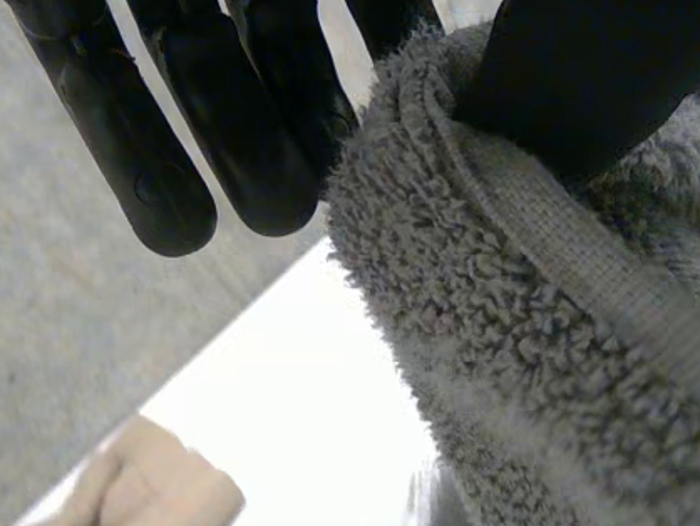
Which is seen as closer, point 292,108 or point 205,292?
point 292,108

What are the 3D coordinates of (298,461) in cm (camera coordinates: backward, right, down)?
(-38.2, -2.9, 11.4)

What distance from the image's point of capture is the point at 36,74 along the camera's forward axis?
1.889ft

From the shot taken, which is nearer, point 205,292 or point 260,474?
point 260,474

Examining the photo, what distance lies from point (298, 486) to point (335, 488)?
1.15 inches

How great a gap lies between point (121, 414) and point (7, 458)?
0.101 metres

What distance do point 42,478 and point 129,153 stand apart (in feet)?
1.897

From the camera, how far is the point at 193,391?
58.3 centimetres

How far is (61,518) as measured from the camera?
40.2cm

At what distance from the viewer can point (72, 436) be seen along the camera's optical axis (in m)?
0.609

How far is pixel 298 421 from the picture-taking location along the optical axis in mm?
418

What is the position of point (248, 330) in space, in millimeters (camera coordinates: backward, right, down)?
(-618, -95, 63)

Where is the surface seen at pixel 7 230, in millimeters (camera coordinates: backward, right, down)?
(-573, -301, -29)

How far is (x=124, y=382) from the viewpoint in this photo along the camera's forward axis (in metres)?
0.629

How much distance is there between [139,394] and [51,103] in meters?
0.283

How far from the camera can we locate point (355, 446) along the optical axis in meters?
0.361

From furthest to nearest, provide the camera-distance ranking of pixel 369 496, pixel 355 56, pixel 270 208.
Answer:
pixel 355 56 → pixel 369 496 → pixel 270 208

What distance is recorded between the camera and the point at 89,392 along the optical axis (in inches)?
24.17

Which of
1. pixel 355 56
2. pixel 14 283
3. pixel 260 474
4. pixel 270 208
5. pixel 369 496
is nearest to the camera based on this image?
pixel 270 208

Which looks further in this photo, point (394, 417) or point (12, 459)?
point (12, 459)

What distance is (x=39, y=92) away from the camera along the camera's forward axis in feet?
1.896

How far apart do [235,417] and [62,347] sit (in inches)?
8.58

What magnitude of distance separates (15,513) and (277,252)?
338mm
